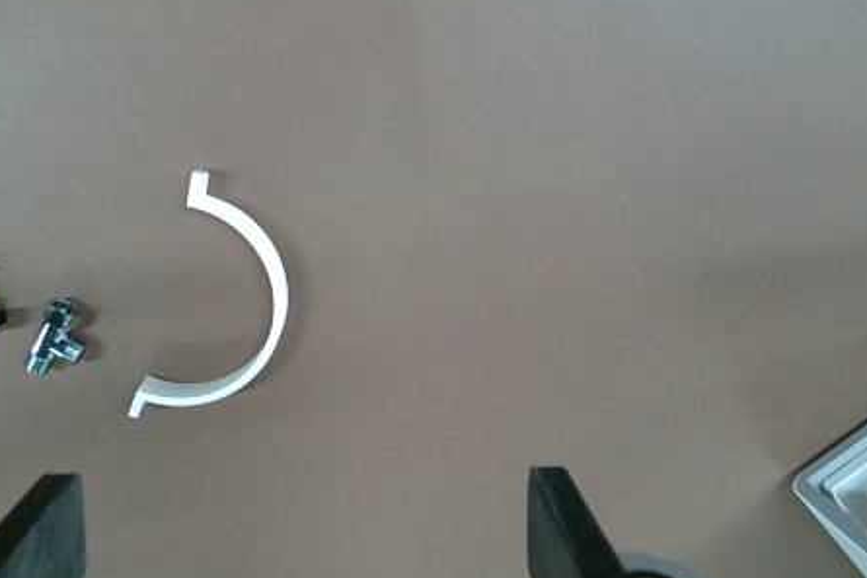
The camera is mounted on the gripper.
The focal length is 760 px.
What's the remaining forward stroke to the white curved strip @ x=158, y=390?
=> Along the gripper's pointing direction, the white curved strip @ x=158, y=390 lies ahead of the fingertips by 15.5 in.
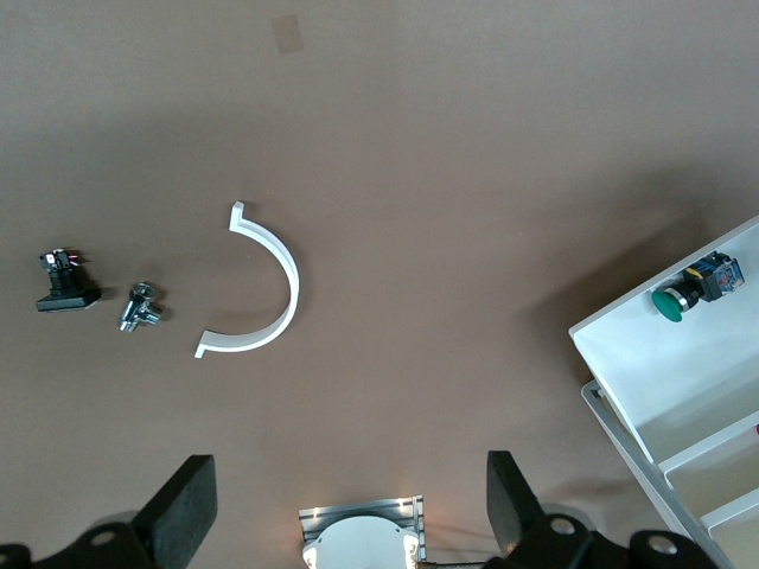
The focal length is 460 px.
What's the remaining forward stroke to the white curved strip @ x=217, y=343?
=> Along the gripper's pointing direction, the white curved strip @ x=217, y=343 lies ahead of the fingertips by 14.4 in.
